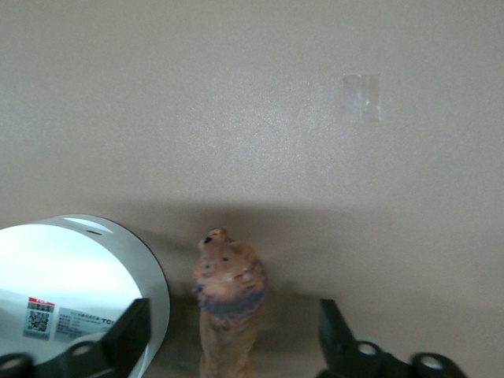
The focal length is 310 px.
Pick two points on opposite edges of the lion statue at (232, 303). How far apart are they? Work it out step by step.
Physical size ≈ 2.8 cm
Edges: (198, 303), (264, 303)
Size in pixels = 264 − 198 = 66 px
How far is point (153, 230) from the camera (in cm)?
19.3
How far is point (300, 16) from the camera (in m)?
0.185
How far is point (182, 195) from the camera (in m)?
0.192
